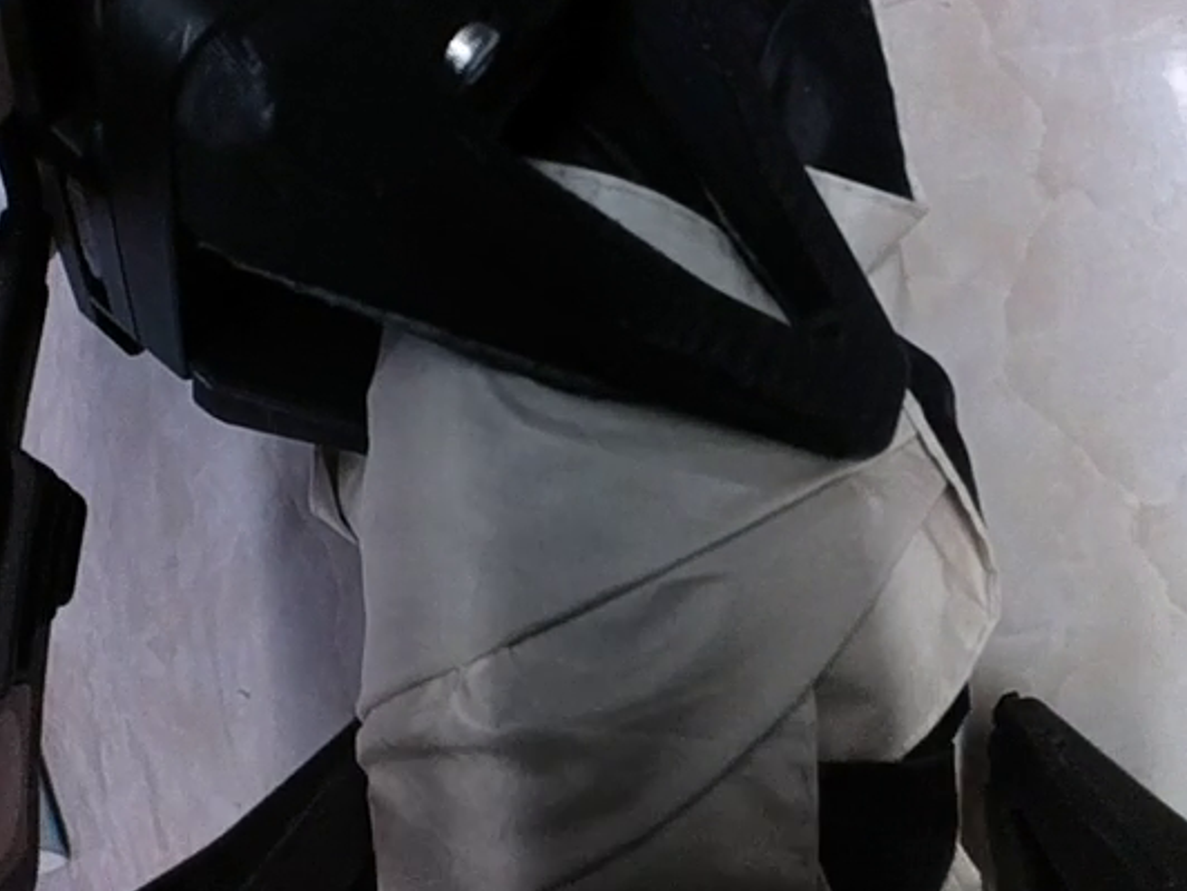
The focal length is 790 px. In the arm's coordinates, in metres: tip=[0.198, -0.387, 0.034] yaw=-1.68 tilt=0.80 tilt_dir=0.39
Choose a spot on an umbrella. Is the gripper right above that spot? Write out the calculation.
Umbrella: at (621, 653)
Spot straight below the gripper: (698, 753)
Error right in the picture ≈ 0.003 m
Error up in the picture ≈ 0.017 m
Picture right, in the arm's axes = (cos(yaw), sin(yaw)) = (cos(-1.68), sin(-1.68)) = (-0.109, -0.994)
Picture up, in the arm's axes = (-sin(yaw), cos(yaw)) = (0.994, -0.109)
Move = error right × picture right + error up × picture up = 0.003 × (-0.109, -0.994) + 0.017 × (0.994, -0.109) = (0.017, -0.005) m
New position = tip + move = (0.198, -0.387) + (0.017, -0.005) = (0.215, -0.392) m
Distance to move = √(0.017² + (-0.005)²) = 0.018 m
Lined up (within 0.02 m)? 0.018 < 0.02, so yes
